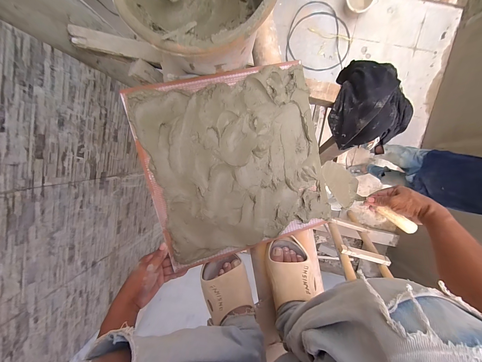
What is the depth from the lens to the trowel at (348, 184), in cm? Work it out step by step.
Edges: (323, 164), (411, 234)
Physical size across the view ≈ 28.3 cm
Size in pixels = √((411 - 323)² + (234 - 164)²) = 112 px
Focal length ≈ 200 px
Depth = focal length · physical size / size in pixels = 200 · 28.3 / 112 = 50.5 cm
